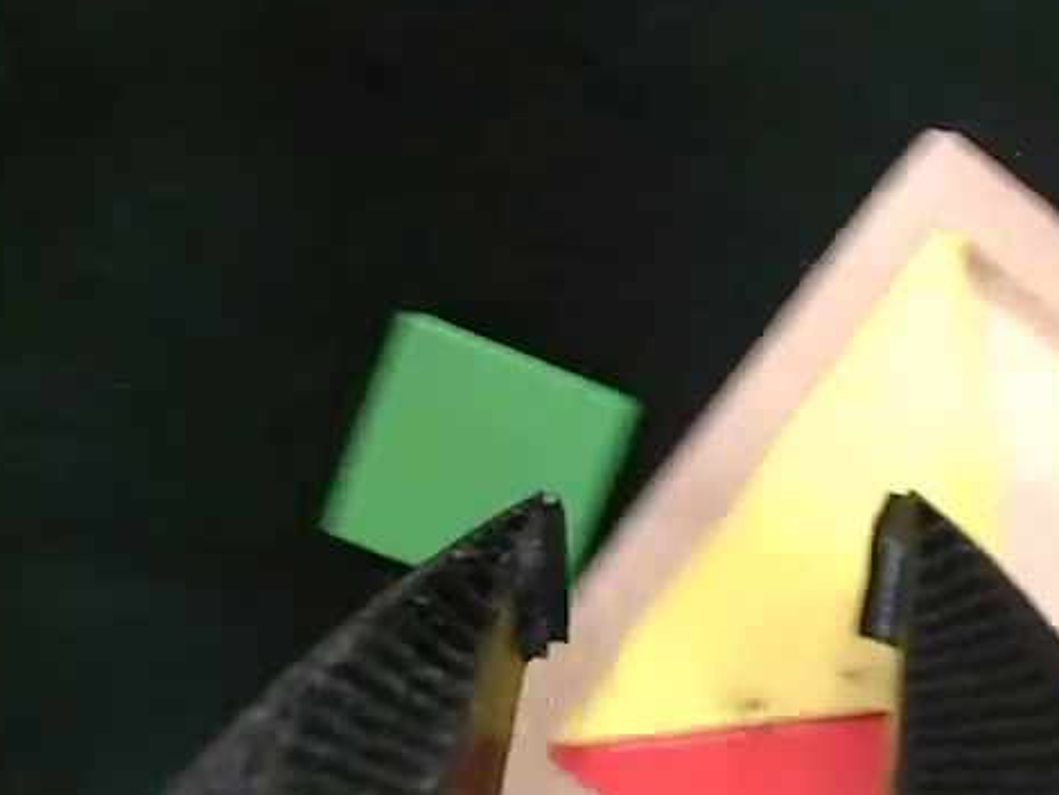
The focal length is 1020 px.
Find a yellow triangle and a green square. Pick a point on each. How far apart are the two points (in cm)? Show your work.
Yellow triangle: pixel (748, 640), depth ≈ 15.8 cm
Green square: pixel (470, 425), depth ≈ 15.3 cm
Difference across the image ≈ 5.3 cm
Depth difference = 15.8 - 15.3 = 0.5 cm
Total distance = √(difference across the image² + depth difference²) = √(5.3² + 0.5²) = 5.3 cm
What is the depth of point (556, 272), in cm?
15.9
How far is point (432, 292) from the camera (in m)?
0.16
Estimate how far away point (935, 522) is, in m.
0.13
